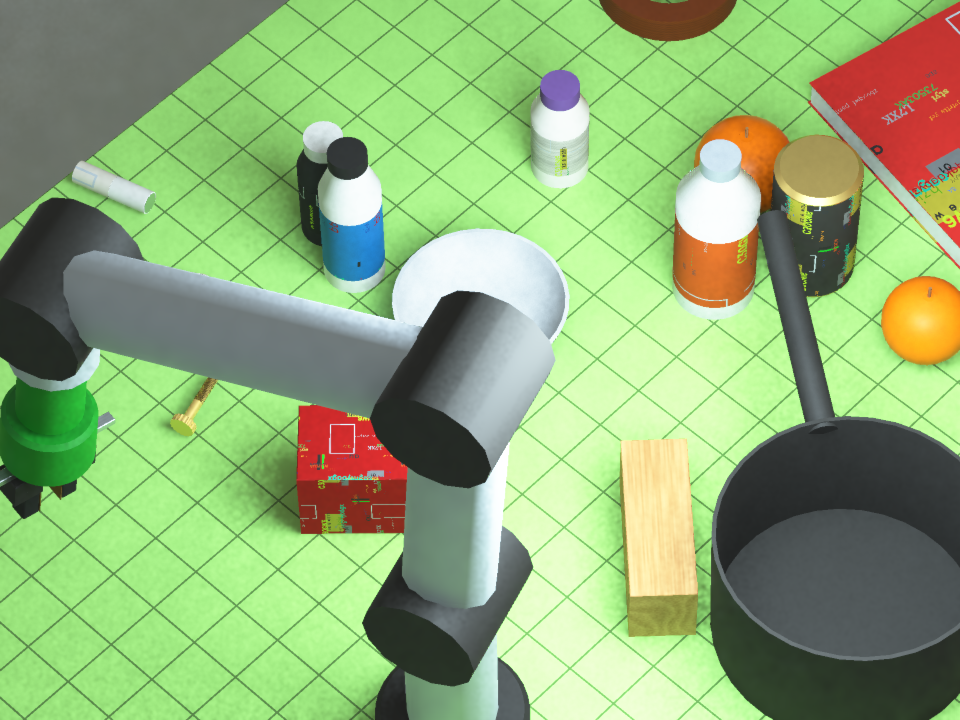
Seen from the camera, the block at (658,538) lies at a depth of 2.87 metres.
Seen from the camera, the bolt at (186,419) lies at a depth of 2.98 metres.
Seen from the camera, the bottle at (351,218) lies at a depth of 2.99 metres.
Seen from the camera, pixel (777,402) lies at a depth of 3.00 metres.
